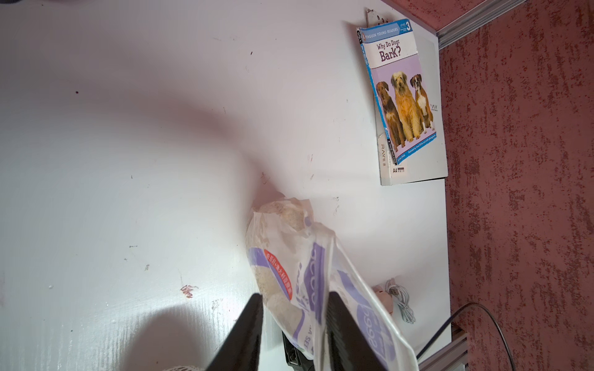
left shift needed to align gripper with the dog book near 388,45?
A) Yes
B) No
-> B)
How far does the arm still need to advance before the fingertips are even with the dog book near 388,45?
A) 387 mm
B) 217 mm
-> A)
